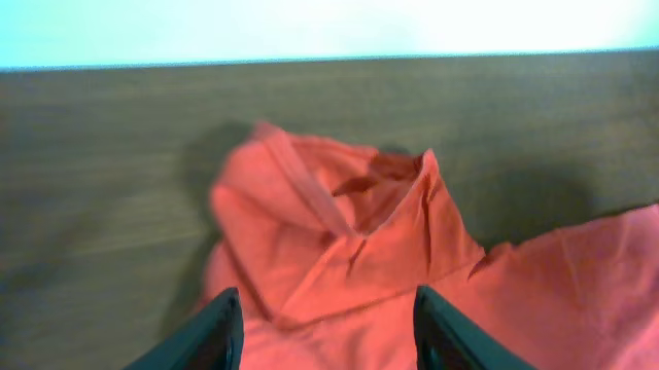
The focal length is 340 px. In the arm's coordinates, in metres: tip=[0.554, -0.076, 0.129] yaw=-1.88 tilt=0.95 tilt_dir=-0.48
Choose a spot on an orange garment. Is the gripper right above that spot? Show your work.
Orange garment: pixel (337, 212)
Going straight down, the gripper lands at: (280, 331)
Offset right in the picture ≈ 0.030 m
Offset up in the picture ≈ 0.074 m
Picture right, in the arm's axes = (cos(yaw), sin(yaw)) = (cos(-1.88), sin(-1.88)) = (-0.304, -0.953)
Picture up, in the arm's axes = (-sin(yaw), cos(yaw)) = (0.953, -0.304)
Move = offset right * picture right + offset up * picture up = 0.030 * (-0.304, -0.953) + 0.074 * (0.953, -0.304) = (0.061, -0.051) m
Target = tip + move = (0.554, -0.076) + (0.061, -0.051) = (0.615, -0.127) m
Distance to move = sqrt(0.061^2 + (-0.051)^2) = 0.080 m
Lined up (within 0.02 m)? 0.080 >= 0.02, so no
